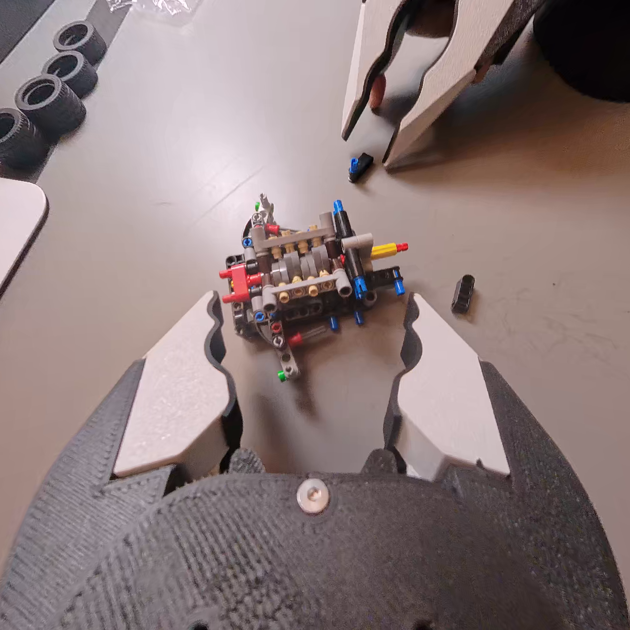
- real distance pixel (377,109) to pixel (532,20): 0.157 m
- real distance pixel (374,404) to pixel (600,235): 0.179 m
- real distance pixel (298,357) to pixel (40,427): 0.170 m
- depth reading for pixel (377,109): 0.213 m
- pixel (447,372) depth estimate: 0.083 m
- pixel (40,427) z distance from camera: 0.168 m
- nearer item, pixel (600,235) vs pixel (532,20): pixel (600,235)
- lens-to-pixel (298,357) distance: 0.165 m
